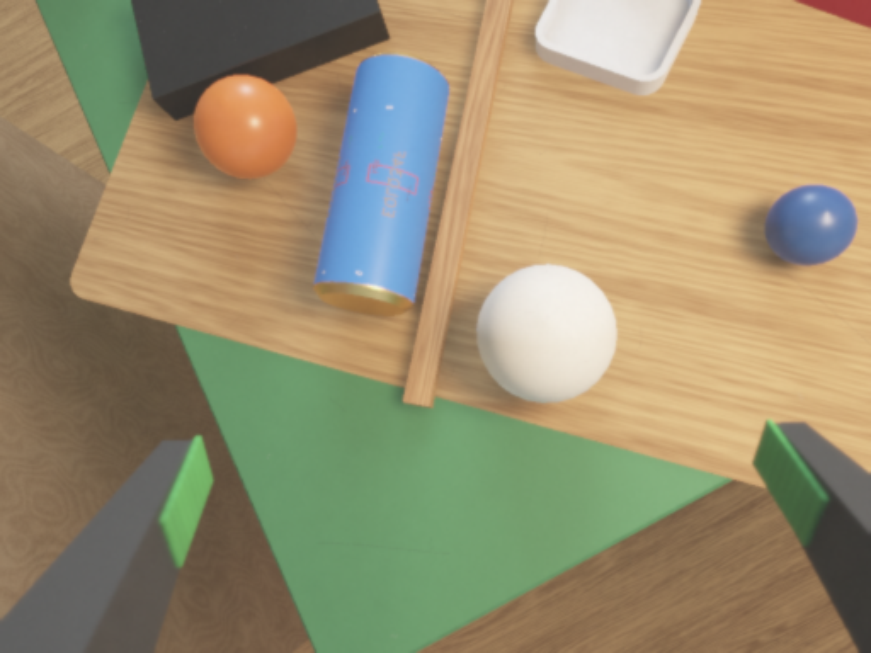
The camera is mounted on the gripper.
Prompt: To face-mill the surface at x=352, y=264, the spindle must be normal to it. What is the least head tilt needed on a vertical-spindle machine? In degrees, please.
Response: 0 degrees

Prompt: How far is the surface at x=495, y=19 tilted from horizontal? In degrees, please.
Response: 1 degree

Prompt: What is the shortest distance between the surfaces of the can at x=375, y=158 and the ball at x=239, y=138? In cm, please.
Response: 3.2 centimeters

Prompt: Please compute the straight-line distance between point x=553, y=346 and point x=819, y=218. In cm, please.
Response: 14.1 centimeters

